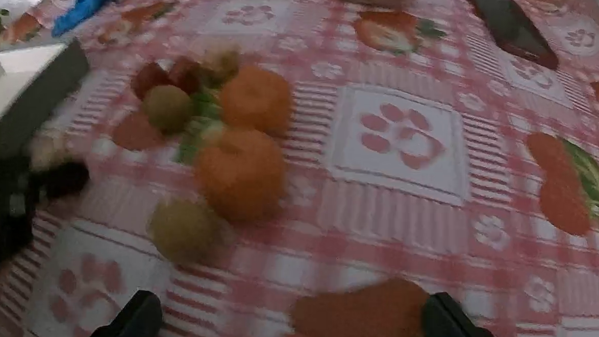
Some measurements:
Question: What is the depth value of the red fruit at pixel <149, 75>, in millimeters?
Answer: 167

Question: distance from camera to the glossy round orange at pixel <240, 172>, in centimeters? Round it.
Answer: 12

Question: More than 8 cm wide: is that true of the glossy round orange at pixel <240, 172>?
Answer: no

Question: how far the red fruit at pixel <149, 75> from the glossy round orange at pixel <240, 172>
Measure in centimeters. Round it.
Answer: 11

